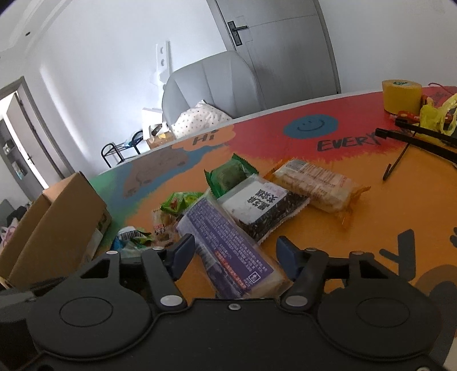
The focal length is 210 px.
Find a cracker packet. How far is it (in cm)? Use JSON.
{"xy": [237, 169], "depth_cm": 24.7}
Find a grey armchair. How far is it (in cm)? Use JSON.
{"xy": [221, 79], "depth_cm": 91.3}
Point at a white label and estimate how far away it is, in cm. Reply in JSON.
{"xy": [254, 200], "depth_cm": 19.3}
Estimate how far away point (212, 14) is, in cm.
132.6
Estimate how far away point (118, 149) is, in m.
2.22
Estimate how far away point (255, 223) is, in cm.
17.3
